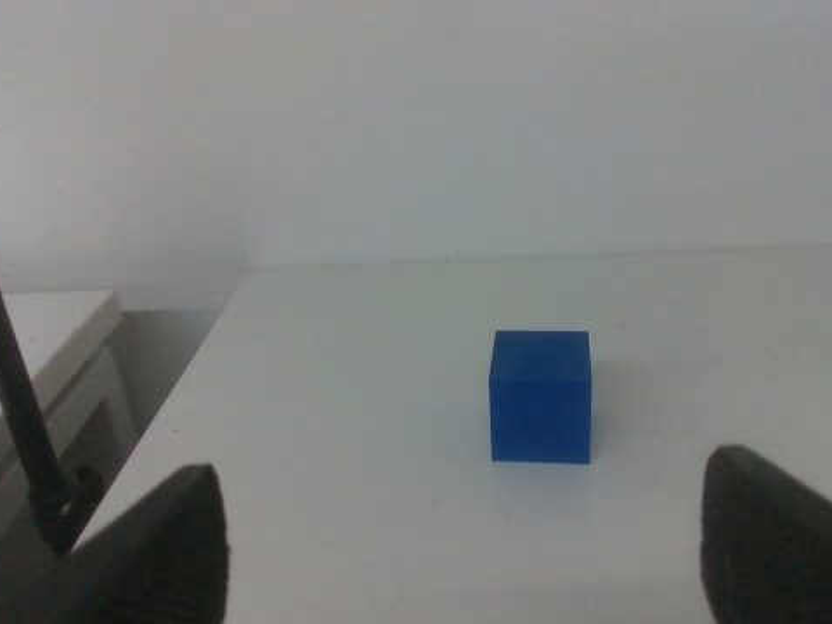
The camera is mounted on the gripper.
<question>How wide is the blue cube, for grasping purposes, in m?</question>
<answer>0.049 metres, roughly.</answer>
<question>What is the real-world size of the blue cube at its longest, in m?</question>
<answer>About 0.069 metres.</answer>
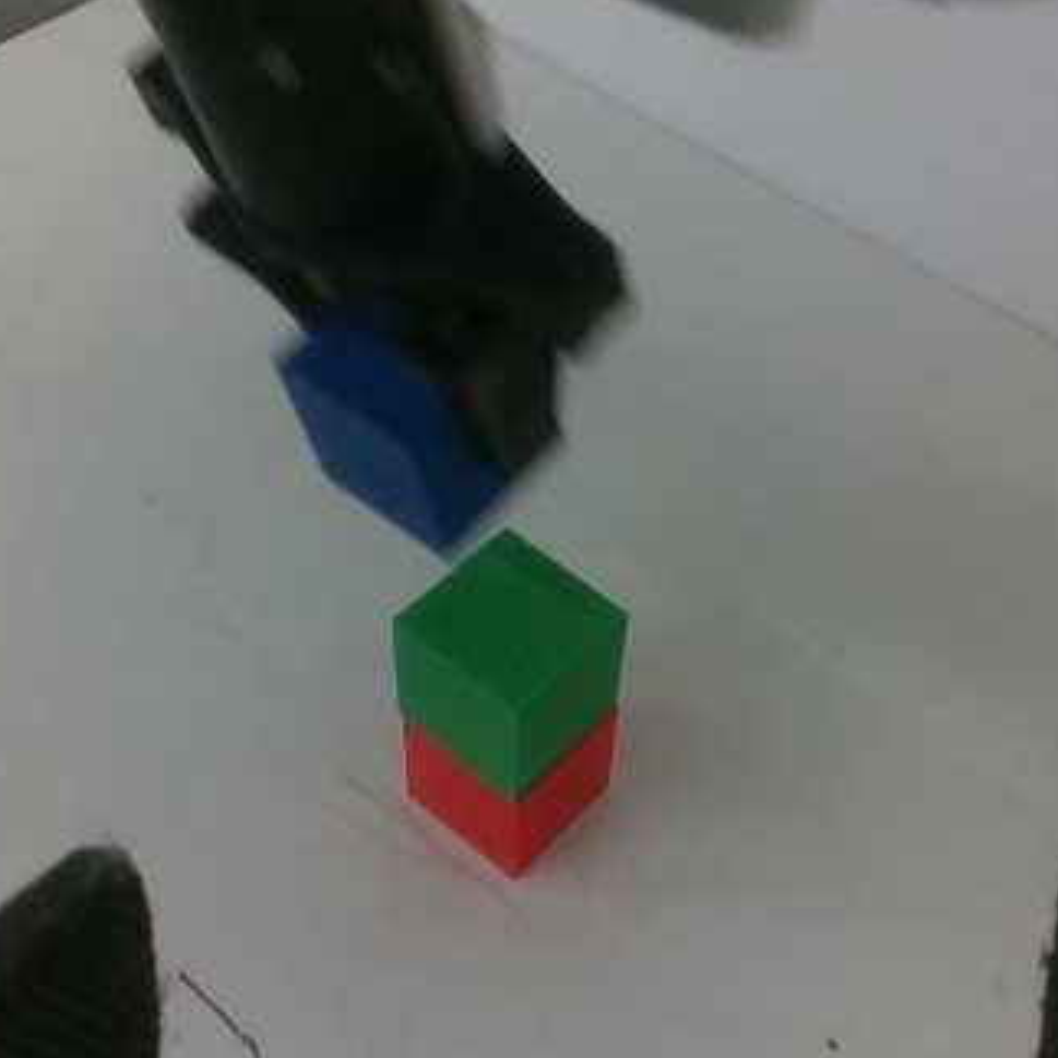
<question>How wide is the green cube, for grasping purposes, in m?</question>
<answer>0.066 metres, roughly.</answer>
